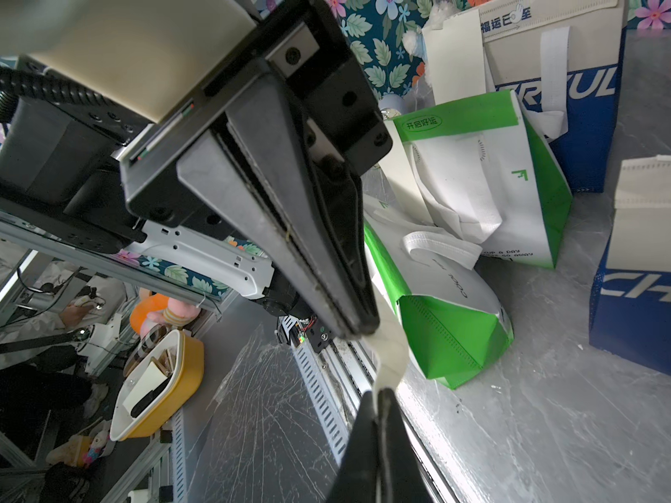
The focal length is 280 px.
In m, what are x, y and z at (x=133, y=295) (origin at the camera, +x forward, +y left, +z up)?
(1.127, 0.718, -0.147)

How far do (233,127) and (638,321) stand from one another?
12.44 inches

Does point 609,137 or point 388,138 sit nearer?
point 388,138

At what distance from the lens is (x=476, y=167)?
0.842 feet

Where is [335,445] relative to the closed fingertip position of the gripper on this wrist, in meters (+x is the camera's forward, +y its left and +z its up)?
(0.373, 0.010, -0.246)

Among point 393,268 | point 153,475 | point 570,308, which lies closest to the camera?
point 393,268

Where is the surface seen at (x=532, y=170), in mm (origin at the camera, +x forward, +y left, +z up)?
(239, -184, 70)

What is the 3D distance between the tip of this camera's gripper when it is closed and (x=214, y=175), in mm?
88

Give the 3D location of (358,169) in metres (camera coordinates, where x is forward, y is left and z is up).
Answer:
(0.143, -0.013, 0.039)

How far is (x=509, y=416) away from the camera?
333 millimetres

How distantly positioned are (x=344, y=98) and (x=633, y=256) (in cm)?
21.4

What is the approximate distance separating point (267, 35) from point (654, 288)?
28.1 cm

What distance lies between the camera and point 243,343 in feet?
2.446

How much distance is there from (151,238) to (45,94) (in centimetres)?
27.2

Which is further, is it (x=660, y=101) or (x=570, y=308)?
(x=660, y=101)

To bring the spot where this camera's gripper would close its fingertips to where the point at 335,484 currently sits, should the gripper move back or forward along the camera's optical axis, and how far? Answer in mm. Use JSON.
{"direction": "back", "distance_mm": 30}

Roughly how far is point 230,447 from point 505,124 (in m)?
0.711

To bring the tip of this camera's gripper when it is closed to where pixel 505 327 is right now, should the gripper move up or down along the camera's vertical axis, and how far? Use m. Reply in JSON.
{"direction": "down", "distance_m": 0.041}

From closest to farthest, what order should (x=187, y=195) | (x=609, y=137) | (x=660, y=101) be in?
(x=187, y=195)
(x=609, y=137)
(x=660, y=101)

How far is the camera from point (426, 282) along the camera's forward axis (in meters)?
0.230

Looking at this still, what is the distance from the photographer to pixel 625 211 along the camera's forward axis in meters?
0.149

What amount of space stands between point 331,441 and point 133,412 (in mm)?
564

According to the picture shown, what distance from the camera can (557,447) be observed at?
0.961 ft

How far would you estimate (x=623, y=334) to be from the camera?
8.93 inches

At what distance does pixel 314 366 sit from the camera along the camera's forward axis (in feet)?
1.853

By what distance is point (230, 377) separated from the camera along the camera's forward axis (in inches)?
28.31

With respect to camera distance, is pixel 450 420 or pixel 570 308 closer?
pixel 570 308
